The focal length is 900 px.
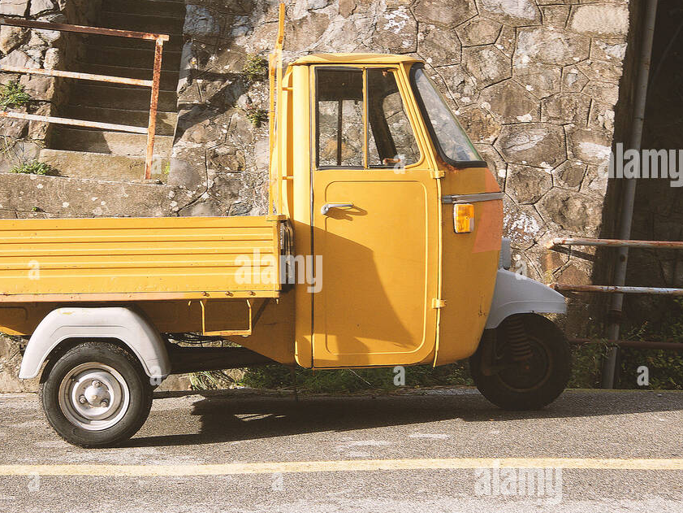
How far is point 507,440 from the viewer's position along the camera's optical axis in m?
5.43

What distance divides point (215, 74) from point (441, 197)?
3.93 m

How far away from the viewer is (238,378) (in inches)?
296

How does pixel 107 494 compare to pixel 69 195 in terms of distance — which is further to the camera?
pixel 69 195

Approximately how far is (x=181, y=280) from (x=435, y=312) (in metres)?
1.62

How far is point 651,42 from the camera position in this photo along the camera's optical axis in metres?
9.79

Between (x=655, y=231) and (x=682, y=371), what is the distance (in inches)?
65.6

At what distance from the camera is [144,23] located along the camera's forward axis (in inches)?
430

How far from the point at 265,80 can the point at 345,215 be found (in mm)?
3615

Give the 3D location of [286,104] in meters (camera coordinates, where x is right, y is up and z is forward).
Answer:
(-0.36, 0.98, 5.88)

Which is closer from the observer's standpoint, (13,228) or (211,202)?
(13,228)

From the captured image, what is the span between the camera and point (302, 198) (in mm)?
5601

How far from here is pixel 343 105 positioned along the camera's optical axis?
5.79 m

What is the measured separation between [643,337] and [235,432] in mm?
5715

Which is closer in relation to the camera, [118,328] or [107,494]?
[107,494]

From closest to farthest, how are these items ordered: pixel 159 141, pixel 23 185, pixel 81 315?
pixel 81 315 → pixel 23 185 → pixel 159 141

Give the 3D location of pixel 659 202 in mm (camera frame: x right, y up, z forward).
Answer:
(3584, 595, 10494)

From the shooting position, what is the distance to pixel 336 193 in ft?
18.4

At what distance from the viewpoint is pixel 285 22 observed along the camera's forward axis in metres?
9.23

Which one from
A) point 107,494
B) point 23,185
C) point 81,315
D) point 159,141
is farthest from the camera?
point 159,141

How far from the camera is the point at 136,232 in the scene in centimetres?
515

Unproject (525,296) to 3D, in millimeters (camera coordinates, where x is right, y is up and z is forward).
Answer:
(1239, -272, 6167)

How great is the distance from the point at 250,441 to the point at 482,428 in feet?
4.91
